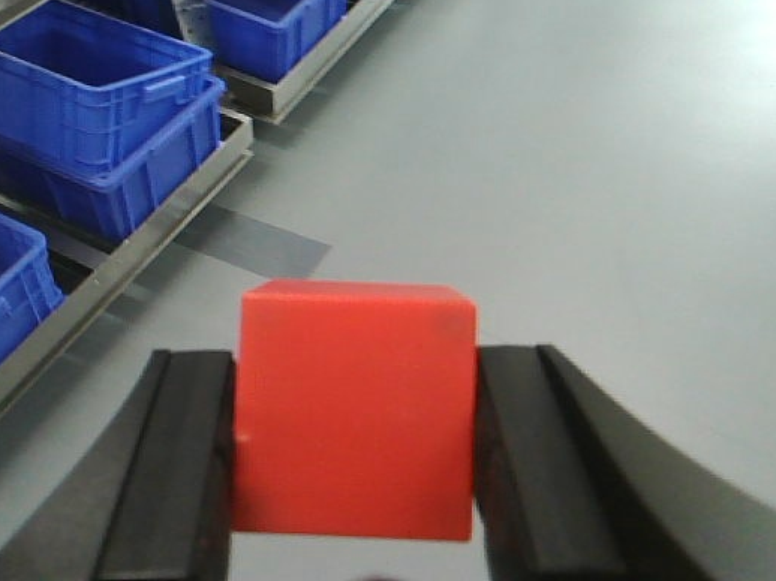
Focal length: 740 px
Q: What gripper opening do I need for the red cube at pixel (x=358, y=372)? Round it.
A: Approximately 3 centimetres.
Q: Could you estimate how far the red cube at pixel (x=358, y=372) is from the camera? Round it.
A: Approximately 11 centimetres.
